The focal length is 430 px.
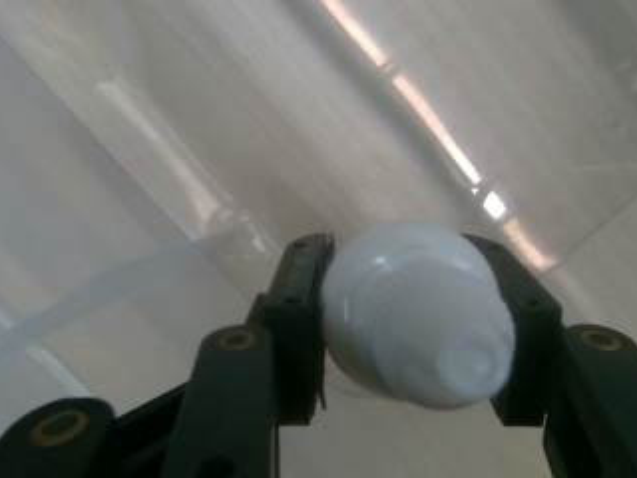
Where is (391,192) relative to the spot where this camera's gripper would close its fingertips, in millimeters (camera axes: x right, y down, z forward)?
(10, -24, 51)

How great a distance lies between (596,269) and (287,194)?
0.409 ft

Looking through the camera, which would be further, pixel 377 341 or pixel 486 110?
pixel 486 110

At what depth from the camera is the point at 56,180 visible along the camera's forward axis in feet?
0.560

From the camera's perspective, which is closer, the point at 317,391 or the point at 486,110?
the point at 317,391

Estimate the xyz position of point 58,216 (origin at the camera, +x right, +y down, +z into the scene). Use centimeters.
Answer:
(-9.9, -0.9, 17.3)

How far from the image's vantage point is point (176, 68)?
16.0cm

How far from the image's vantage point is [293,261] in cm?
9.5

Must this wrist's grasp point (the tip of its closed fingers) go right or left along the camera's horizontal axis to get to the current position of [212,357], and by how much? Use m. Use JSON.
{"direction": "left", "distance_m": 0.034}

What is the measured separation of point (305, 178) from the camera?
164 mm

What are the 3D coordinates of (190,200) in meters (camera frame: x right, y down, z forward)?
(-0.048, -0.015, 0.168)

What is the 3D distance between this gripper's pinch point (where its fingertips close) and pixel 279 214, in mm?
66

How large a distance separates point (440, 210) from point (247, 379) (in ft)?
0.389

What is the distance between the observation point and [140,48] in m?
0.160

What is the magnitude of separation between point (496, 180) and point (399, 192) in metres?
0.037

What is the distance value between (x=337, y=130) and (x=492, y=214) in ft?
0.220

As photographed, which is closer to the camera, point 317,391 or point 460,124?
point 317,391

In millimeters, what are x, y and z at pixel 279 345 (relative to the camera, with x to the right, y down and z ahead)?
(-7, 19, 77)

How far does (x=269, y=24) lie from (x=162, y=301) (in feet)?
0.369

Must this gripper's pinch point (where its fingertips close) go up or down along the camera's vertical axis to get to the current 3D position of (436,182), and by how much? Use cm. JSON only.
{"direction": "up", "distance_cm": 2.8}

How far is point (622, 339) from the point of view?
2.68 inches

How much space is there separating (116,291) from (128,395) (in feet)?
0.146

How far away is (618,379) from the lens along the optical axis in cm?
5.9

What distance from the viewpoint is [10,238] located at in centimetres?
17.6

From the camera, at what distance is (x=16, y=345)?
183mm
